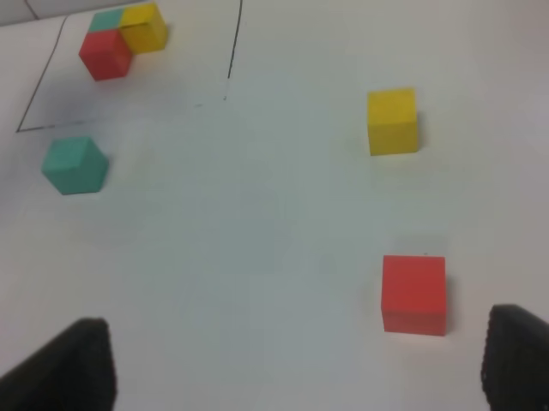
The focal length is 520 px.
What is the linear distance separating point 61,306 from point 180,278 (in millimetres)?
91

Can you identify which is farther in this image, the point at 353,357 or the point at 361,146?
the point at 361,146

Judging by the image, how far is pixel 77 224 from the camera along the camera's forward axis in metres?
0.44

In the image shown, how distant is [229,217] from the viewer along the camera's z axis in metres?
0.42

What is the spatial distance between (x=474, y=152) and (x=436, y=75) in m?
0.10

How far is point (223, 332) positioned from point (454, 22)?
1.195ft

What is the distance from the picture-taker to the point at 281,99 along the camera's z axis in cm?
49.0

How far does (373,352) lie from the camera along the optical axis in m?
0.33

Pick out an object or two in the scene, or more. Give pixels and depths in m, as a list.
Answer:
- red cube (413, 293): 0.312 m

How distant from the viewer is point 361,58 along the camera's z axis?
0.50 metres

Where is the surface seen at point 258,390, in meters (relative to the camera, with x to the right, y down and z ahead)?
(-0.011, 0.116, 0.330)

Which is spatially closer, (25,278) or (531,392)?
(531,392)

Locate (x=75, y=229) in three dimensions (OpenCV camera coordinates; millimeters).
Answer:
(-166, 19, 437)

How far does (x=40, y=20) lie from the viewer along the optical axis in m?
0.66

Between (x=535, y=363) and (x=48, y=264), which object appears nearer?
(x=535, y=363)

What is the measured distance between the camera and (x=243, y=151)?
0.46 m

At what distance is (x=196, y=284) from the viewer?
1.262 feet

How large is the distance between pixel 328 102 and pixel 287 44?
0.335 ft
